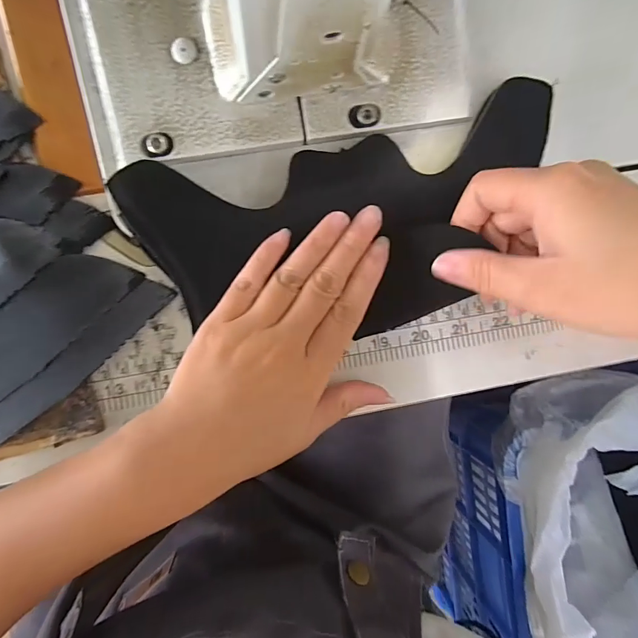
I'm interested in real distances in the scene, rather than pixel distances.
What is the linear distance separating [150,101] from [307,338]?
146 millimetres

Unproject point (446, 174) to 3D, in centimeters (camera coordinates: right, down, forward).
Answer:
(7.1, -8.1, 21.4)

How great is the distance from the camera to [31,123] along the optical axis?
0.668 feet

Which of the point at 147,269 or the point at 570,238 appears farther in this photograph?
the point at 147,269

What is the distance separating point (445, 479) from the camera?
37.2cm

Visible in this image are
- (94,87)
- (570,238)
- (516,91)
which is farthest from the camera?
(516,91)

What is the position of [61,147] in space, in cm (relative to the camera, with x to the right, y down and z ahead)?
(-13.9, -9.2, 20.6)

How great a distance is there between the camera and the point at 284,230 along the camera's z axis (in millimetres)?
201

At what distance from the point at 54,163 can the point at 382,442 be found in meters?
0.322

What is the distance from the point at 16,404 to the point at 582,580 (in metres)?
0.833

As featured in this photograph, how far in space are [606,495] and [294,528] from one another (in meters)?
0.610

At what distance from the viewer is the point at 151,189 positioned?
0.650 feet

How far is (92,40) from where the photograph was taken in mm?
195

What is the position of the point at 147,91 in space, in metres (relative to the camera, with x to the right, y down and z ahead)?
(-0.088, -0.116, 0.196)

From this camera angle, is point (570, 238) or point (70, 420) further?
point (70, 420)

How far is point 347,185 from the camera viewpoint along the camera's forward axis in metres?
0.217

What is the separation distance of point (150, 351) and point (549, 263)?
0.202 m

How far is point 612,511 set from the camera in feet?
2.113

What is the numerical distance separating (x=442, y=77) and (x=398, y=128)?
0.118 ft

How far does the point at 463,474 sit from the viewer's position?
1.774 feet

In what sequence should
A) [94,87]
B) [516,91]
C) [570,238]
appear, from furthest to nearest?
1. [516,91]
2. [94,87]
3. [570,238]

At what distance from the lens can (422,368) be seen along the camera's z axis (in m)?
0.228

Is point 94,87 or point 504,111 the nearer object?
point 94,87
